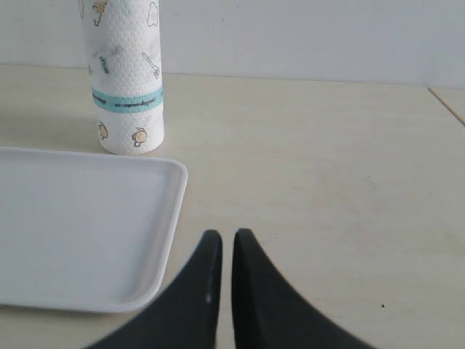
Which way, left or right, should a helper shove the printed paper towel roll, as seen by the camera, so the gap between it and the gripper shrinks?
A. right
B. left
A
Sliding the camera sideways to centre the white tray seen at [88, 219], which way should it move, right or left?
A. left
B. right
A
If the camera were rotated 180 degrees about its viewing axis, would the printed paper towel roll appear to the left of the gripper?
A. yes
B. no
B
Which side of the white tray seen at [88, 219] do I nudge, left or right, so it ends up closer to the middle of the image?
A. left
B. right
A
